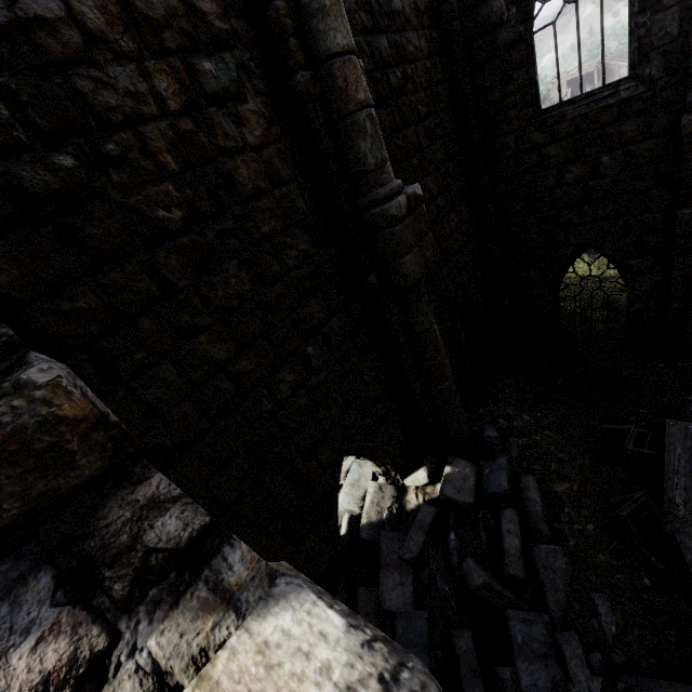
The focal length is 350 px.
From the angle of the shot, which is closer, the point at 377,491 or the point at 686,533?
the point at 686,533

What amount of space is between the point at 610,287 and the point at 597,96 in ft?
26.7

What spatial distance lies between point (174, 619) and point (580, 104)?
378 inches

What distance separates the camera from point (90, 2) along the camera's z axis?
284cm

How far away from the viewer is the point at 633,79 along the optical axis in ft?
21.0

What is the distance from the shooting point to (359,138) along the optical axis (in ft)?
15.1

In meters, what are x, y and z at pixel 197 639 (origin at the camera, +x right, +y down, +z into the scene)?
(-0.46, 0.91, 1.07)

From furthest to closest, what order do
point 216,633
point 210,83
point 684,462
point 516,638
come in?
point 684,462 > point 516,638 > point 210,83 > point 216,633

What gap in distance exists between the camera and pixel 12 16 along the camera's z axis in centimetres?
251

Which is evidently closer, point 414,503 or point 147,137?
point 147,137

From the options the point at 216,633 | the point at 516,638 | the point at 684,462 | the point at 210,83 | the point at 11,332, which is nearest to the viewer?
the point at 216,633

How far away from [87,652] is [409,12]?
8915 mm

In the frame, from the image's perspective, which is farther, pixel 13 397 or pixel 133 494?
pixel 133 494

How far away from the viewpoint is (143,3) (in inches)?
123

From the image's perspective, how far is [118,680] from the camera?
3.29ft

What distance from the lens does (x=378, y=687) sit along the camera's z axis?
866mm

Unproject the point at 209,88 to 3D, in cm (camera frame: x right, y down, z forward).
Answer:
(-143, -270, 362)

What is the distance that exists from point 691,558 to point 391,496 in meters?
4.12

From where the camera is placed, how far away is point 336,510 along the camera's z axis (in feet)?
18.0

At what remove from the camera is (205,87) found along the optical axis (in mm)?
3594

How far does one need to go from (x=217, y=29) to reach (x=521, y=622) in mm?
8060

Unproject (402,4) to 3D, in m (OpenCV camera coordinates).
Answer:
(1.00, -6.03, 6.11)

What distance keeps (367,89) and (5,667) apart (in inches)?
227
